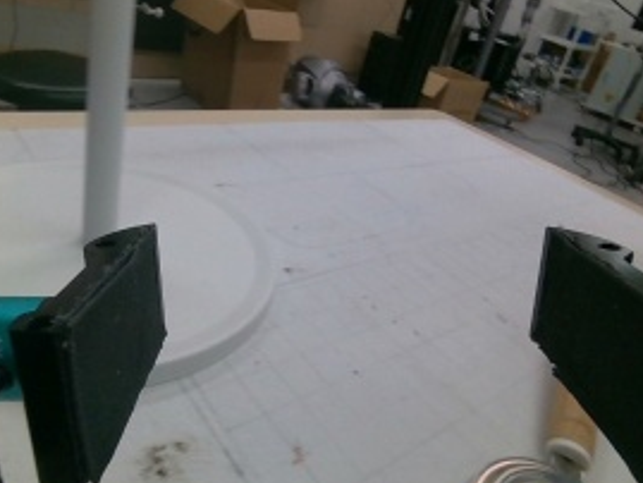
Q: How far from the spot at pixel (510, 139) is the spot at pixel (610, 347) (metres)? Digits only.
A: 3.550
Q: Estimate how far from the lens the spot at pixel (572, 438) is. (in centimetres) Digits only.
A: 24.8
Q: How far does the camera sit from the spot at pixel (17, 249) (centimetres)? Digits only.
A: 27.1
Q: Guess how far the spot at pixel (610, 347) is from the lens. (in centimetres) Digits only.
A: 8.2
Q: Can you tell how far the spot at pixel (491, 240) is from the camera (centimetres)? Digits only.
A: 45.6
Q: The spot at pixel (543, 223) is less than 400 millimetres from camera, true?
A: No.
